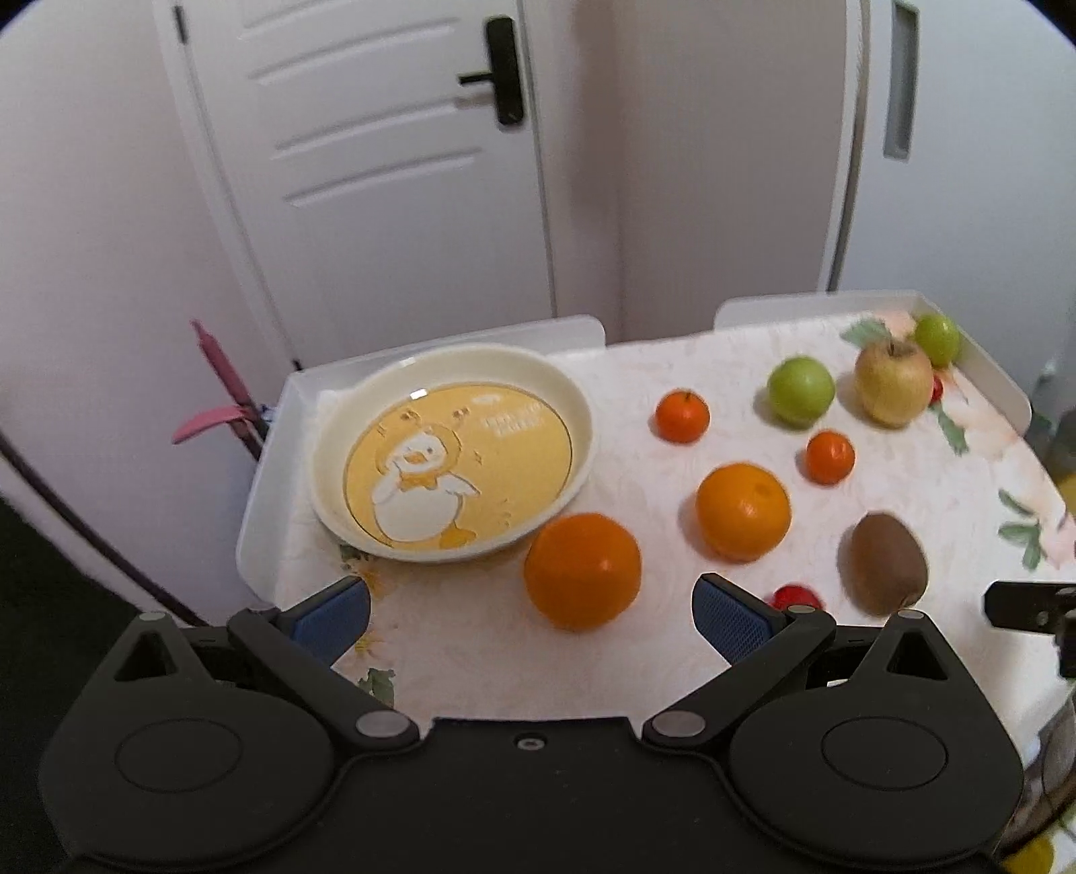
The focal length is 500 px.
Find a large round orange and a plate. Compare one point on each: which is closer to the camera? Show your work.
Large round orange: pixel (584, 565), depth ≈ 24.0 cm
Plate: pixel (457, 450), depth ≈ 35.6 cm
Depths: 24.0 < 35.6
Answer: large round orange
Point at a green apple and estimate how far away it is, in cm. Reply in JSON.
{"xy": [801, 386], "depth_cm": 31.9}
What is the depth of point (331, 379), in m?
0.404
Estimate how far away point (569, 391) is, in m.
0.356
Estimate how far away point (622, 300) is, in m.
1.356
